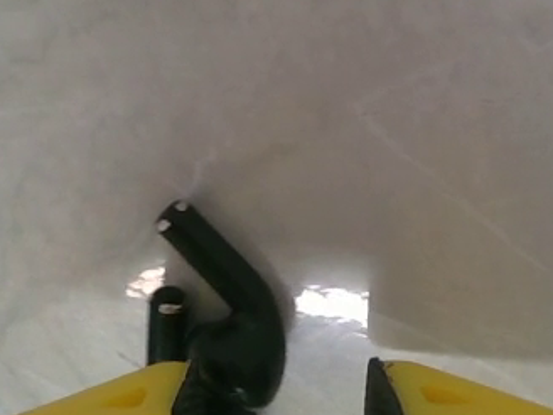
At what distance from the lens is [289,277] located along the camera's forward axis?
102 mm

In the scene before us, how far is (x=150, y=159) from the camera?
9.7cm

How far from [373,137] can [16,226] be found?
0.058 meters

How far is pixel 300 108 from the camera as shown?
0.090 metres

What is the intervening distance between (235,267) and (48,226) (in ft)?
0.102

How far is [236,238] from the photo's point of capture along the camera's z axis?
3.94 inches

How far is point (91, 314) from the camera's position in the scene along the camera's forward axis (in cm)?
11.0

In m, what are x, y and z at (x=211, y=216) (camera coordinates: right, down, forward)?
(-0.010, 0.001, 0.099)

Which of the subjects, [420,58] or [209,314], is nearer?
[420,58]

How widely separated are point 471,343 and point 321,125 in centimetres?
4.1

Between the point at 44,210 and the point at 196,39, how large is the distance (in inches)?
1.47

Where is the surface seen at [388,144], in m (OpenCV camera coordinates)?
(0.015, -0.009, 0.091)

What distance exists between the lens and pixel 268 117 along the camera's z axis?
0.300ft

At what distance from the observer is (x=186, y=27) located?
0.289ft

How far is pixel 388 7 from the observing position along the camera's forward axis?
8.3 cm

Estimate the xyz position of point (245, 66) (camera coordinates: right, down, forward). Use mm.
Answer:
(-4, -19, 89)

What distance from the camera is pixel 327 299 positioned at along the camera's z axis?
4.03 inches

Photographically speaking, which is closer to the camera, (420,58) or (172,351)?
(420,58)
